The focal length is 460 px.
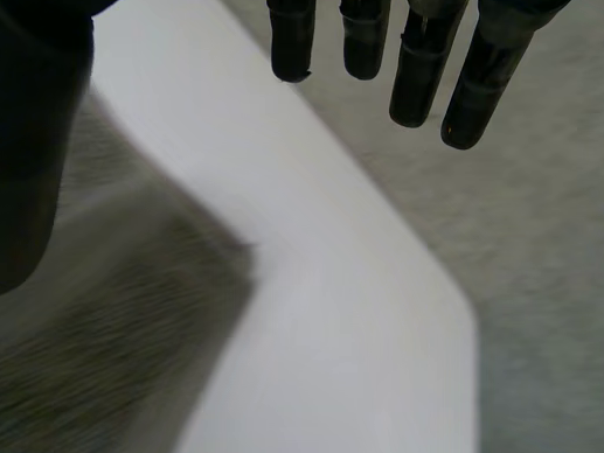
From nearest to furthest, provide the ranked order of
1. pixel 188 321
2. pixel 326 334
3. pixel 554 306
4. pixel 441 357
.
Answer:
1. pixel 188 321
2. pixel 326 334
3. pixel 441 357
4. pixel 554 306

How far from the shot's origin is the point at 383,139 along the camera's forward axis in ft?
1.95

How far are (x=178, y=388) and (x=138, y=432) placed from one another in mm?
32

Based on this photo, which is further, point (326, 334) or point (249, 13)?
point (249, 13)

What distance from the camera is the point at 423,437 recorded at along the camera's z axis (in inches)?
14.44

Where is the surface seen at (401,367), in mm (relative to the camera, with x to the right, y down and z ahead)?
(86, 122, 402)

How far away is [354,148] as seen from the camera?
1.996 ft

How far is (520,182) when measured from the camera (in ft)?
1.84

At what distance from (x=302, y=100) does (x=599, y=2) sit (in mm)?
323

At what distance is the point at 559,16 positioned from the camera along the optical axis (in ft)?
1.61

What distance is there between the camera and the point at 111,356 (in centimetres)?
21.6

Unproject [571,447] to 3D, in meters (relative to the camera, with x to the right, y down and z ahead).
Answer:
(0.388, 0.320, 0.673)

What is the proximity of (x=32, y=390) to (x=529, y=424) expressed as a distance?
27.77 inches

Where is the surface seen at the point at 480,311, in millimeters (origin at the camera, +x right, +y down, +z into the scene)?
(243, 116, 639)

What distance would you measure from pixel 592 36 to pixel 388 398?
41.9cm

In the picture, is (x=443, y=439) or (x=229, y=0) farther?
(x=229, y=0)

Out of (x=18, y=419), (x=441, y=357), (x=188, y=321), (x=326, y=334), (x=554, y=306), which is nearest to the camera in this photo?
(x=18, y=419)

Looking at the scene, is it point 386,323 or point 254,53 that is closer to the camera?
point 386,323

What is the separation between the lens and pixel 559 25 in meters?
0.49

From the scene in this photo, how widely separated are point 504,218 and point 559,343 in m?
0.19

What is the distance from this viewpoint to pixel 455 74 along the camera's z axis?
1.773ft

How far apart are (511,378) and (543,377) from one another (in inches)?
1.62

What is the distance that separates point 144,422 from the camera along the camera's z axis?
20.9 centimetres
